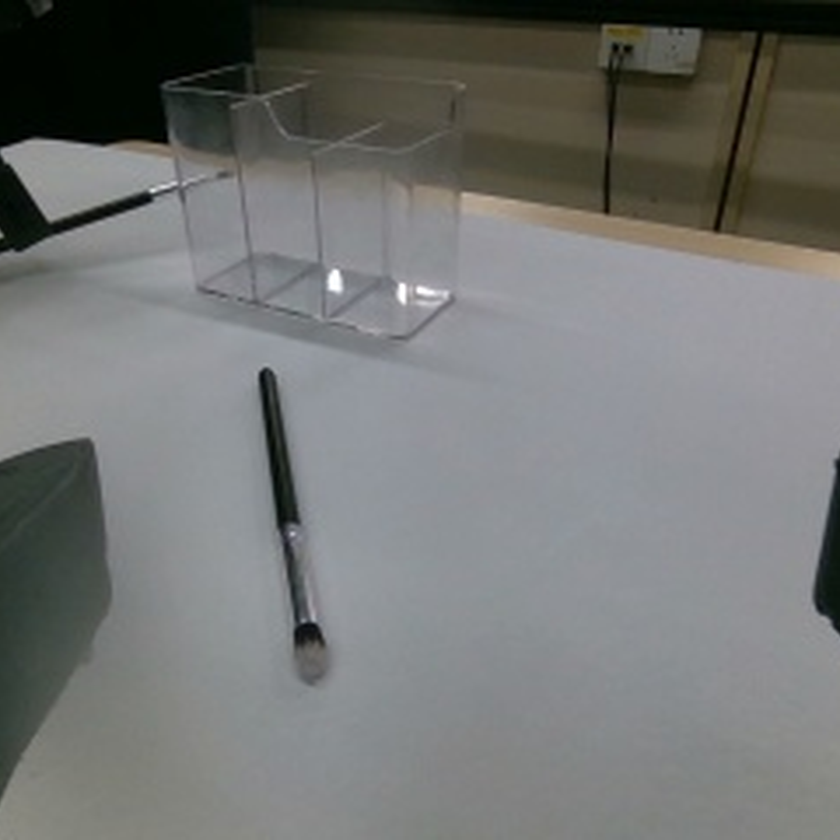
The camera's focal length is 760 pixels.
how far away is the pen at 309,649 from the organizer at 316,152

The distance from the organizer at 316,152 to the pen at 309,649 is 206mm.

Estimate the organizer's real width, not how big it looks in the image.

The real-world width of the organizer is close to 132mm.

